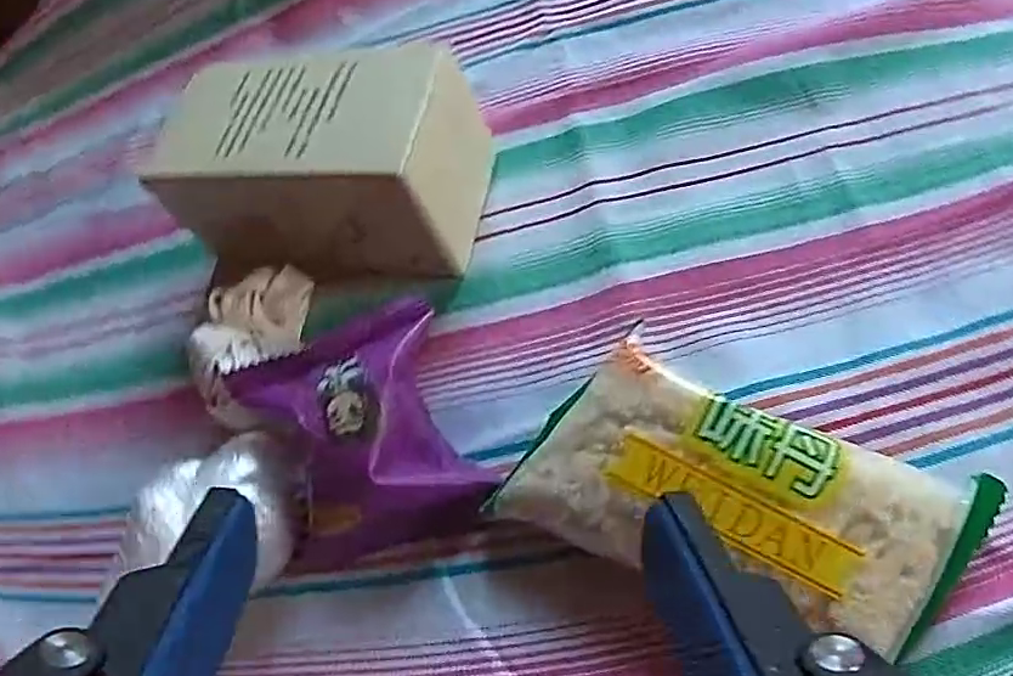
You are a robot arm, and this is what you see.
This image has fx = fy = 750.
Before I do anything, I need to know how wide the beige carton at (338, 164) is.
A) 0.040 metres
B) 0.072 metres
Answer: B)
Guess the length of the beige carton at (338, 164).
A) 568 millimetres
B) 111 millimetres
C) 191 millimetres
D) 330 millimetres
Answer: B)
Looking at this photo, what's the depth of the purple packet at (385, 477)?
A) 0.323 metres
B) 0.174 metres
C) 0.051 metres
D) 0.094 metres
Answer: B)
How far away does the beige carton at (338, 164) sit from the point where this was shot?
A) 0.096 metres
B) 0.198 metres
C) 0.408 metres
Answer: B)
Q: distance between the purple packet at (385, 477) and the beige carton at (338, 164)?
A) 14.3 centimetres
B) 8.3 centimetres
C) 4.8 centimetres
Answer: B)
